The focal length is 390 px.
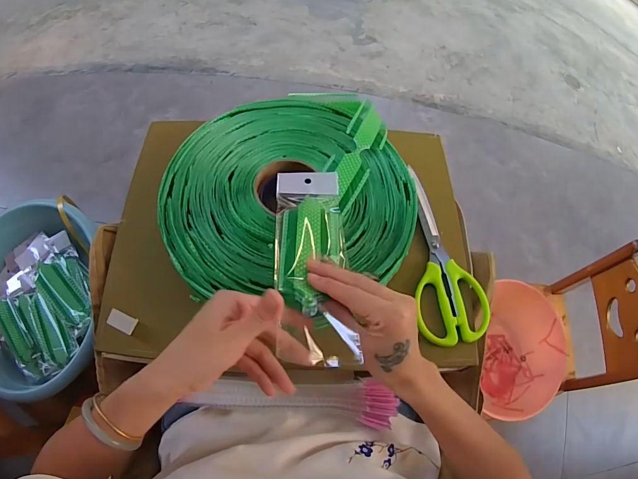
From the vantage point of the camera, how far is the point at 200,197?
0.422 m

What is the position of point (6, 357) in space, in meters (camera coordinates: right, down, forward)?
(-0.580, 0.218, 0.521)

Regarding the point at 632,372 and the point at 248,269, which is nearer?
the point at 248,269

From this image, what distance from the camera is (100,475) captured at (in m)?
0.266

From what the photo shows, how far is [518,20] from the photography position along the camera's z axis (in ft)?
5.460

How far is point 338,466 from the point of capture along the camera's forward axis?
29.0 centimetres

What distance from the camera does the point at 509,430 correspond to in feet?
2.907

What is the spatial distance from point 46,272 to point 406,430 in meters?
0.610

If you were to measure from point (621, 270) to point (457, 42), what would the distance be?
4.260 ft

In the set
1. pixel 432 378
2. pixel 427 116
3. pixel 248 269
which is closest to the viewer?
pixel 432 378

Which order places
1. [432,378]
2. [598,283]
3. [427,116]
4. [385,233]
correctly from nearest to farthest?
[432,378] < [385,233] < [598,283] < [427,116]

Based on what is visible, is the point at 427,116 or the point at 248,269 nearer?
the point at 248,269

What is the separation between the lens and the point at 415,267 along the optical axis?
0.459 meters

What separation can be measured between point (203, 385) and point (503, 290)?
0.603 m

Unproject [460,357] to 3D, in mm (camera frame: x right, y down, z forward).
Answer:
(164, 134, 411)

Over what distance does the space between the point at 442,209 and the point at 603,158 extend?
1335 millimetres

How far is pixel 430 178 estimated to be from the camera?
523mm

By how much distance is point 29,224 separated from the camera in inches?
23.16

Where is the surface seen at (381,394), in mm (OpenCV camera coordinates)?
(68, 167, 392)

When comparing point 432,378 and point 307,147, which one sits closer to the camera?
point 432,378

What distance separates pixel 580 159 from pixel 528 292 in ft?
3.124

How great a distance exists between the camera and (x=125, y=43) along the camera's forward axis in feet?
4.071

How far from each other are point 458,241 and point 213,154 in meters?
0.330
